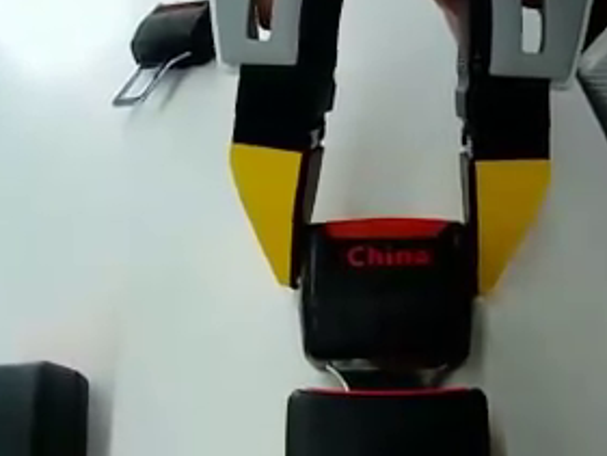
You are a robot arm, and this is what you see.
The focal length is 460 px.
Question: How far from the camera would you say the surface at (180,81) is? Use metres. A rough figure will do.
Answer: Maybe 0.23 metres.

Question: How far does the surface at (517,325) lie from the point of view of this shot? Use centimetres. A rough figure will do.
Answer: Somewhere near 13 centimetres.

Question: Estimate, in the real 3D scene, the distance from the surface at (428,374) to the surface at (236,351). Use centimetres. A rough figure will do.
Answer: I'd say 6 centimetres.

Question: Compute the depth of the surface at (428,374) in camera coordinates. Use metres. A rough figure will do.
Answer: That's 0.12 metres.

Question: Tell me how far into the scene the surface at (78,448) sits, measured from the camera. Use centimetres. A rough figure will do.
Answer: Maybe 13 centimetres.

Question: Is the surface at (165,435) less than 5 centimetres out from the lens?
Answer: no

